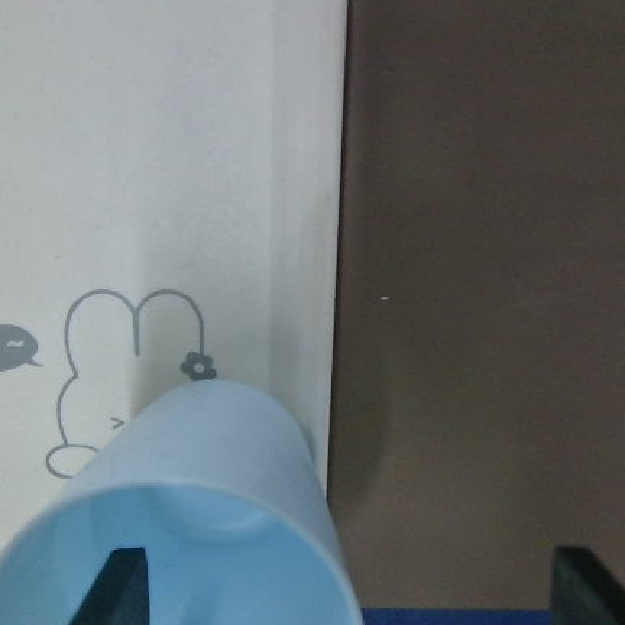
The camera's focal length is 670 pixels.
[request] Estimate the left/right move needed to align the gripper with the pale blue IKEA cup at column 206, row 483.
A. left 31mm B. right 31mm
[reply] A.
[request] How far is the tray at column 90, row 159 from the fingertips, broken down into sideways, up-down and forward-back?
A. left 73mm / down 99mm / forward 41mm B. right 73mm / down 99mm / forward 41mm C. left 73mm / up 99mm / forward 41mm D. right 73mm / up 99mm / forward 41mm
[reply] C.
